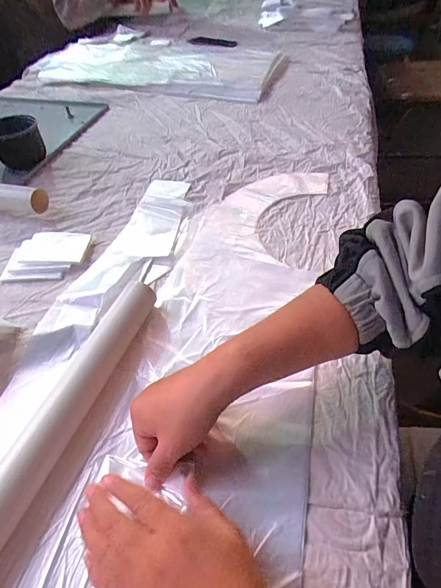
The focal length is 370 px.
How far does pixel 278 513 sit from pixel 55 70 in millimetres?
1211

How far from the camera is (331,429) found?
0.337 meters

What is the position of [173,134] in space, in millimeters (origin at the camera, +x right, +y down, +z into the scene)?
(-97, -326, 750)

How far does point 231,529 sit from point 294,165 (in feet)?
1.847

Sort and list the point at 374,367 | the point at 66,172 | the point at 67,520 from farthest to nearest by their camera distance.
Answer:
the point at 66,172 > the point at 374,367 > the point at 67,520

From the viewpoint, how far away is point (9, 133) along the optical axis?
0.661 metres

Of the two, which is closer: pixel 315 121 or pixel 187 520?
pixel 187 520

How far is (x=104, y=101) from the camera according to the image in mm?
911

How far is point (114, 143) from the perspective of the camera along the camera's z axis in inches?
29.47

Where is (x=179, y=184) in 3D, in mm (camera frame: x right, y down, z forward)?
(-69, -187, 621)

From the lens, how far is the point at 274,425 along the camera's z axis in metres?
0.342

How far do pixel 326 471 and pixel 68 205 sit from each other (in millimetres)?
546

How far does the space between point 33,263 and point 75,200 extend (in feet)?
0.570

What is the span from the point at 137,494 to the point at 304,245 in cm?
37.0

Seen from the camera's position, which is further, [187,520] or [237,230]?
[237,230]

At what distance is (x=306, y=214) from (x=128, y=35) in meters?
1.167

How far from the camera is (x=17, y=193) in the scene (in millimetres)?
561

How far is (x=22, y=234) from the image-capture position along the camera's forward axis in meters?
0.558

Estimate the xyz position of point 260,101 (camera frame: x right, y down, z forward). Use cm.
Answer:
(9.3, -44.9, 85.5)

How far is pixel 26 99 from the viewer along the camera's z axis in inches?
37.05

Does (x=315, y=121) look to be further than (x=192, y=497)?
Yes

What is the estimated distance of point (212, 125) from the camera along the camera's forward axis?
2.555 feet

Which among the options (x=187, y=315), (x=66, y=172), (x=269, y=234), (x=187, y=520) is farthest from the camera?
(x=66, y=172)
